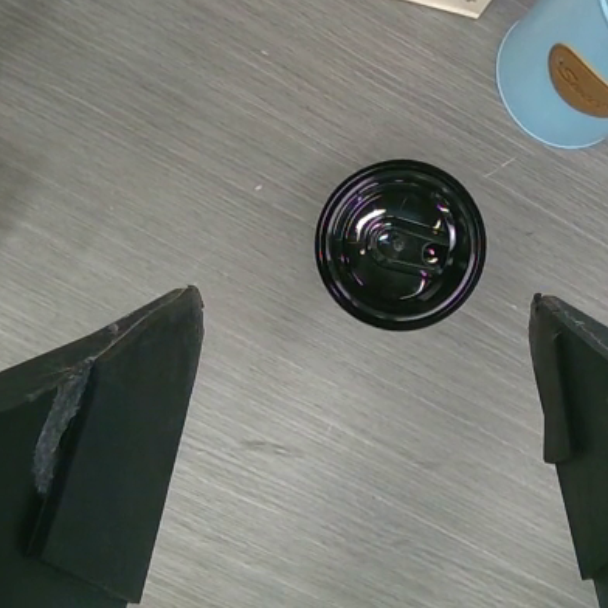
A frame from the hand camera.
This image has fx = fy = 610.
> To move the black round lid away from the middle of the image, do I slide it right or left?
right
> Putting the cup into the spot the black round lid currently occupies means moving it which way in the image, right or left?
left
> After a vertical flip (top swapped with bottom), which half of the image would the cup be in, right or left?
right
